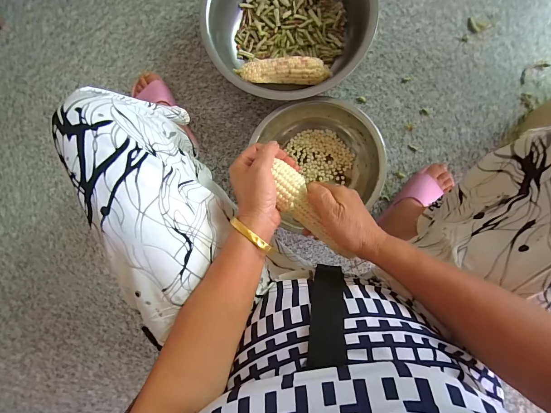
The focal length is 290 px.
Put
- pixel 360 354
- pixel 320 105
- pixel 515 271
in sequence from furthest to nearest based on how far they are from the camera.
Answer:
pixel 320 105
pixel 515 271
pixel 360 354

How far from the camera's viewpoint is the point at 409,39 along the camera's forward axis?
652 mm

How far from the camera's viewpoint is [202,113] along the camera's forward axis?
69.4 cm

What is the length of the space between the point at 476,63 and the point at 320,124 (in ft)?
1.214

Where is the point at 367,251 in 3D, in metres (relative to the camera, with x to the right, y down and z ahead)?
(0.097, 0.048, 0.304)

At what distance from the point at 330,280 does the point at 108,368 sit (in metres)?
0.669

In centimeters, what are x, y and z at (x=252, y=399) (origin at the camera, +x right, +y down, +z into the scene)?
(-1.5, 12.7, 18.8)

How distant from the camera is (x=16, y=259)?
0.713 metres

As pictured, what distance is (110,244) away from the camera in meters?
0.286

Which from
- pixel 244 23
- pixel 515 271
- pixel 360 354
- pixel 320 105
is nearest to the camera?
pixel 360 354

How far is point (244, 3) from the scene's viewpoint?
66.2 cm

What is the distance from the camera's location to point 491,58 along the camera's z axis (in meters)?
0.632

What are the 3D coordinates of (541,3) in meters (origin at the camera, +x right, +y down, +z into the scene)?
(0.587, -0.447, 0.631)

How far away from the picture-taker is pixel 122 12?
0.723 metres

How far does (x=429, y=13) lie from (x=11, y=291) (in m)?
1.202

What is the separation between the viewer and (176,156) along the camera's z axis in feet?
1.096

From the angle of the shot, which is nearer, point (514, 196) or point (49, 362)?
point (514, 196)

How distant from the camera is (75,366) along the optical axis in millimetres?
693

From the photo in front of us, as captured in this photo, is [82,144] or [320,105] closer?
[82,144]

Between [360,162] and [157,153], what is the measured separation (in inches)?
17.84

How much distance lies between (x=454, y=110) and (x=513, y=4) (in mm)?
270

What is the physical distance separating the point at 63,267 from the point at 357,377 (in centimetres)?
77.8
